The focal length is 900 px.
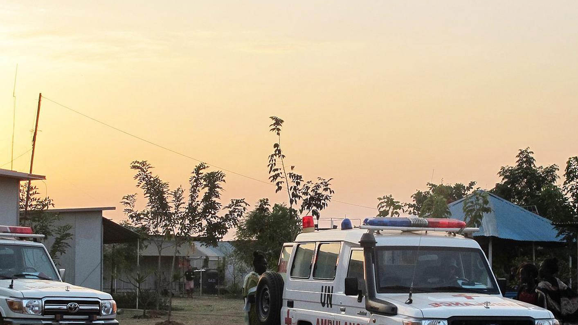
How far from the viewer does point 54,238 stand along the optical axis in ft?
96.8

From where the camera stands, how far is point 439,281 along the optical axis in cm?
1050

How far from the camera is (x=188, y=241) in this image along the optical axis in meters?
28.6

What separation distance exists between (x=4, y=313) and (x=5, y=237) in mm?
2094

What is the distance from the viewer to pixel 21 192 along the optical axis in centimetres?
3747

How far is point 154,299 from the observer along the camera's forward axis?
116 ft

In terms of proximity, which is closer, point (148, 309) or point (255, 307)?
point (255, 307)

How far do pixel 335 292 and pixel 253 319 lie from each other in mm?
2778

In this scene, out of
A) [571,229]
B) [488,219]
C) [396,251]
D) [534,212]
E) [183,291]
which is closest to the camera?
[396,251]

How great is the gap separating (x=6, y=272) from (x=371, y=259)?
21.0ft

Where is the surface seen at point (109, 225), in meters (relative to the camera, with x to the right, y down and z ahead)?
(-6.23, 2.18, 31.33)

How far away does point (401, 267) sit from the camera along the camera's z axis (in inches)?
416

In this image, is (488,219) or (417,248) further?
(488,219)

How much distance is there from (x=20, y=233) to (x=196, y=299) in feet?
113

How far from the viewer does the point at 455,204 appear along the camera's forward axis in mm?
33329

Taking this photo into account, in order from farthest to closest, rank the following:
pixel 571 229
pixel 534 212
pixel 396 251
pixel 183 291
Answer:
pixel 183 291 → pixel 534 212 → pixel 571 229 → pixel 396 251

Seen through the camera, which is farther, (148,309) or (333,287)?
(148,309)

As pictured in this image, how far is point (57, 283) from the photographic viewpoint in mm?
13878

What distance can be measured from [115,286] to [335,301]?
126 ft

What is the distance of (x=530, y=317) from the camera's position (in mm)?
9352

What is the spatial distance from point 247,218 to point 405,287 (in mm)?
31067

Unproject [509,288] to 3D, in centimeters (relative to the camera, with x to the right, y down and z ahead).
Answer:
(568, 325, 2332)

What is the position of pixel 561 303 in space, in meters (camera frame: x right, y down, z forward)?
(3.34, 1.72, 11.08)
